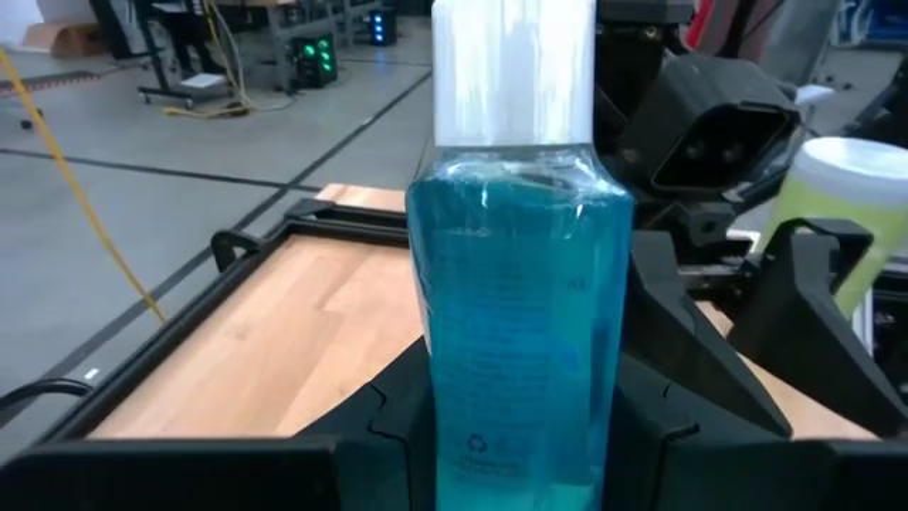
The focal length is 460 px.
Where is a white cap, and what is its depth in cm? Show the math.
Position in the image: (514, 74)
Edge pixels: (434, 73), (592, 73)
Size in pixels = 592 - 434 = 158 px
True size ≈ 2.5 cm
Depth = focal length * true size / size in pixels = 460 * 2.5 / 158 = 7.3 cm
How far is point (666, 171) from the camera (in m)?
0.174
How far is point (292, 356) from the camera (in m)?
0.485
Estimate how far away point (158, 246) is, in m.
2.225
